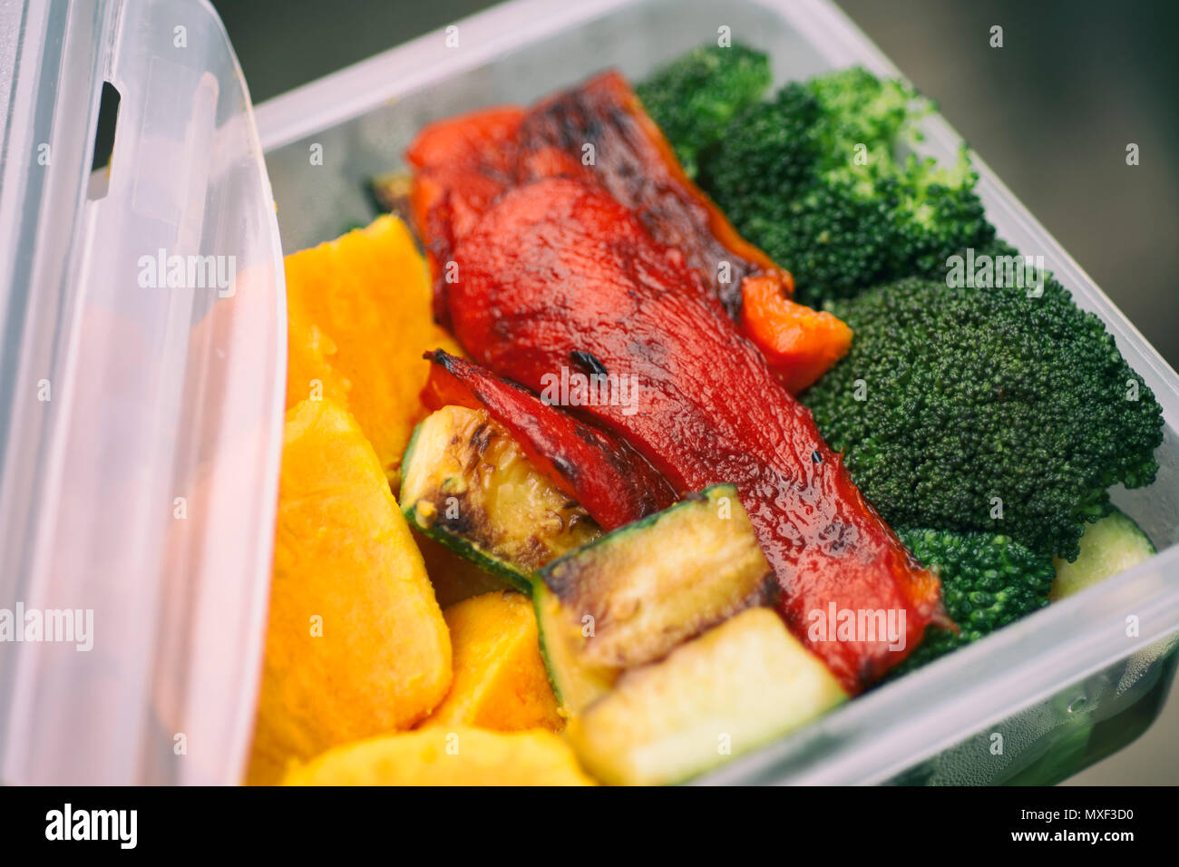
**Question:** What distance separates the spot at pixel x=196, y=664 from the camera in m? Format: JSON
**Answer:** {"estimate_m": 0.185}

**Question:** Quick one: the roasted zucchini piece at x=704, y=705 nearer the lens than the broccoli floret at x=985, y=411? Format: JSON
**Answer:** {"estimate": true}

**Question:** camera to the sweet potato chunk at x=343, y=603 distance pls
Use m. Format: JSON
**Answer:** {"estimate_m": 0.205}

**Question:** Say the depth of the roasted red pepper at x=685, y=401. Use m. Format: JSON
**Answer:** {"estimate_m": 0.220}

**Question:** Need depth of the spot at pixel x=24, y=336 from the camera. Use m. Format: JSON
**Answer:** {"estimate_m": 0.202}

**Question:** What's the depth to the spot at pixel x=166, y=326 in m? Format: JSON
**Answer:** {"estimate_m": 0.202}

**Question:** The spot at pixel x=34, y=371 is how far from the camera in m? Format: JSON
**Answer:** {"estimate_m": 0.200}

